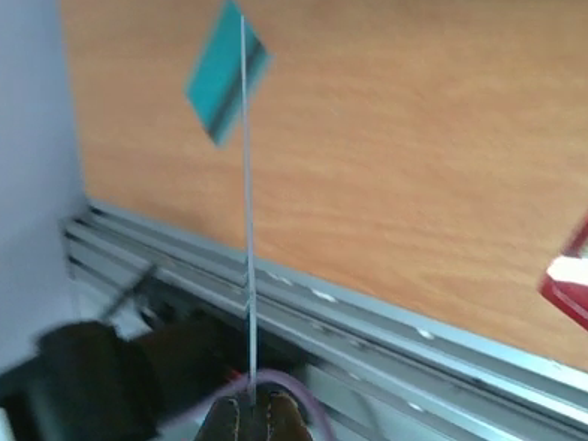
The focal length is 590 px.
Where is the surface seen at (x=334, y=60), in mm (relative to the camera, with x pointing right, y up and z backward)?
(20, 80, -295)

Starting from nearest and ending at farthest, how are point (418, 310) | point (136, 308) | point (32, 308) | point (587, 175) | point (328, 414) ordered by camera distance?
1. point (587, 175)
2. point (418, 310)
3. point (328, 414)
4. point (136, 308)
5. point (32, 308)

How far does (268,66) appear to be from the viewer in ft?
1.09

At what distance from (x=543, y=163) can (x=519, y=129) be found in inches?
0.63

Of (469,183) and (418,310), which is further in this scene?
(418,310)

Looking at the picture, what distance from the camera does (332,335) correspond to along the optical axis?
0.35 m

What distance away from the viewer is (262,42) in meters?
0.33

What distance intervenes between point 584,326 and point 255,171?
203mm

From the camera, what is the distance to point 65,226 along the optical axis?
2.164 ft

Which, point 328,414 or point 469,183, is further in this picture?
point 328,414

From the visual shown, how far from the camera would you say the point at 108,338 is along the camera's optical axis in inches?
14.36

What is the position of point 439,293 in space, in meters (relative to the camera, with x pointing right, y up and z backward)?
(0.067, -0.034, -0.278)

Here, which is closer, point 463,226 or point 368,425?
point 463,226

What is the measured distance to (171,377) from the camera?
0.38 m

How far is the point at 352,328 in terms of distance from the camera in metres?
0.33

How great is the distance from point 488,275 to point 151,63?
0.29 metres

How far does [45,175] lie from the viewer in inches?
25.21

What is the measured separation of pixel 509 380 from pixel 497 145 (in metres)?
0.10

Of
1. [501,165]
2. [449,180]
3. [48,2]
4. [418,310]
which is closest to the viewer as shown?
[501,165]

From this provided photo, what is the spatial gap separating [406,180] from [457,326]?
71 millimetres

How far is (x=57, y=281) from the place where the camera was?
673mm

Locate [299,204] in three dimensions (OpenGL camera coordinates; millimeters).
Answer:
(3, 9, -339)

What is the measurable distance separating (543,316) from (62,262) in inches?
22.37
